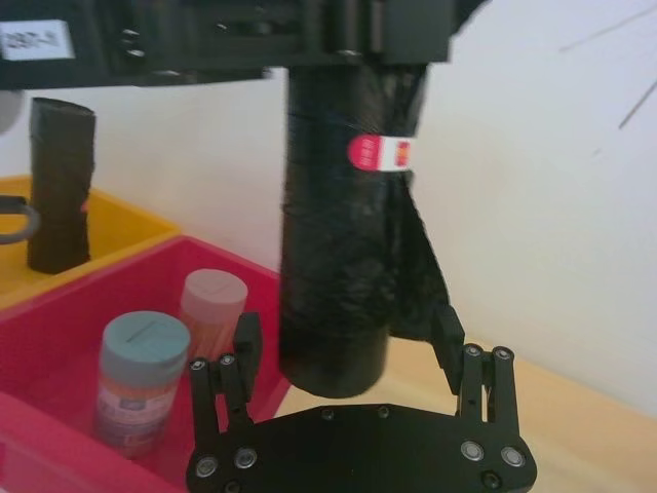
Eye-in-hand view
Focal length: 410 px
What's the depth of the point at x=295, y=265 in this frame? 5 in
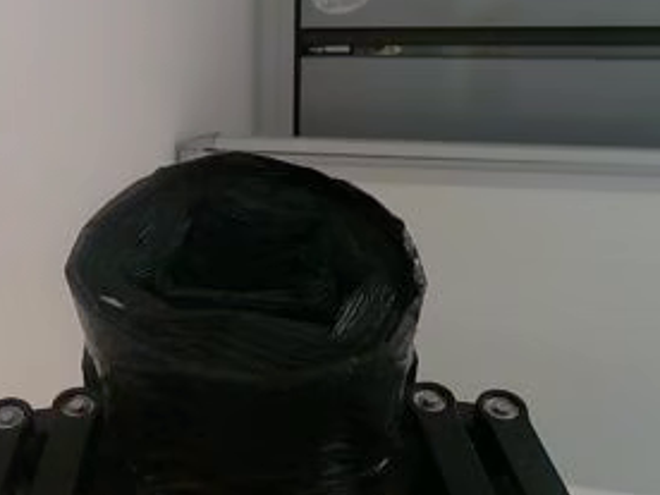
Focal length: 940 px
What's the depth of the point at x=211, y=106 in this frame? 35 in
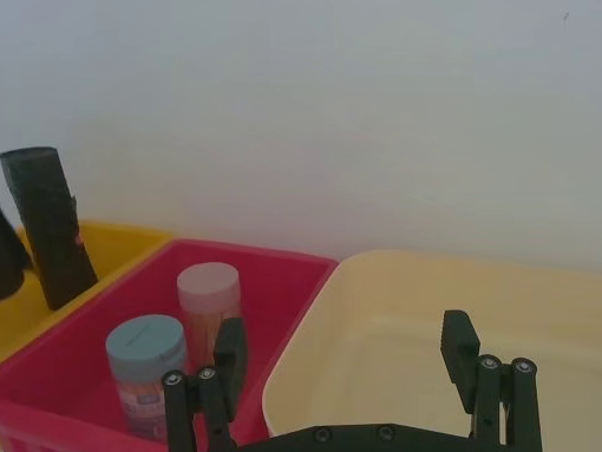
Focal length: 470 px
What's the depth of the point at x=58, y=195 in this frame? 17 in
